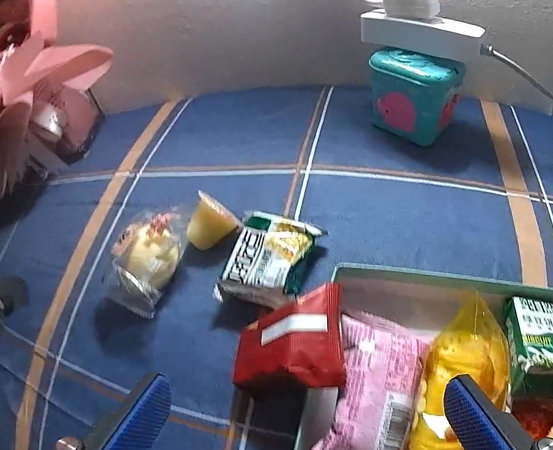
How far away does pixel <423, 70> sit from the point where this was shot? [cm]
24.7 cm

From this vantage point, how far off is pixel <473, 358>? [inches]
5.2 in

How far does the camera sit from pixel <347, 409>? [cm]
15.0 cm

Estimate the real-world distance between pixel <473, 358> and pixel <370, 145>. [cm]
23.5 cm

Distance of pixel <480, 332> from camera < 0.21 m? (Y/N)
Y

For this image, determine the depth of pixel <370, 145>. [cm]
31.7 cm

